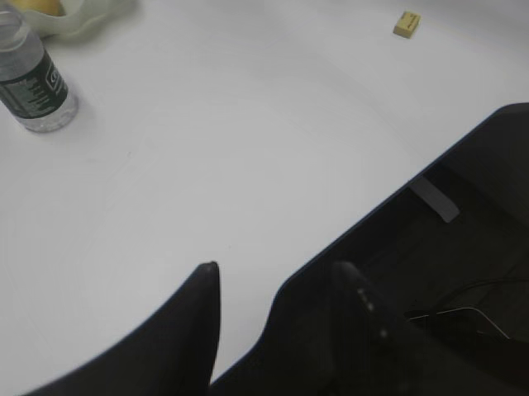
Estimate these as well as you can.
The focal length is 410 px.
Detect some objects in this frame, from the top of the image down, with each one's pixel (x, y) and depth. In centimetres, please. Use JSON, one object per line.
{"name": "white bowl", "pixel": [78, 13], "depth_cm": 46.1}
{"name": "small yellow block", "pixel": [407, 23], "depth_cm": 48.3}
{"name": "clear plastic bottle", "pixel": [31, 87], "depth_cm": 36.7}

